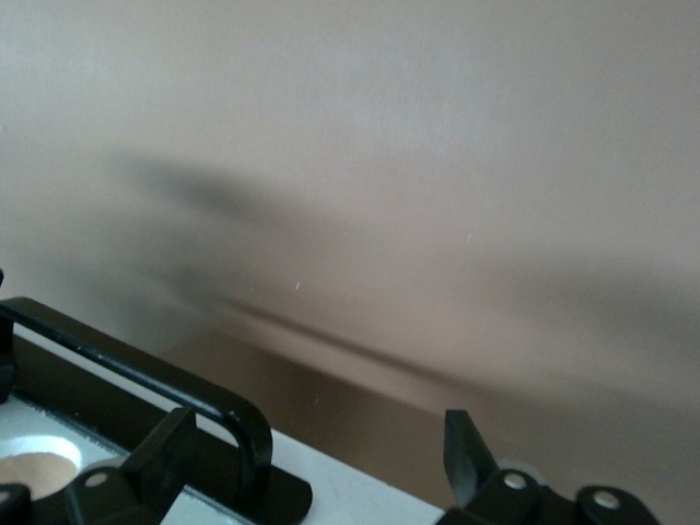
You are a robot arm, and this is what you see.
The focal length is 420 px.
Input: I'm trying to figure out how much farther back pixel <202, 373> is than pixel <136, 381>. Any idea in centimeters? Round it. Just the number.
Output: 18
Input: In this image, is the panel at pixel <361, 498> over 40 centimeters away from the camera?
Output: No.
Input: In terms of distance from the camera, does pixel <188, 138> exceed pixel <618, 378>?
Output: Yes.
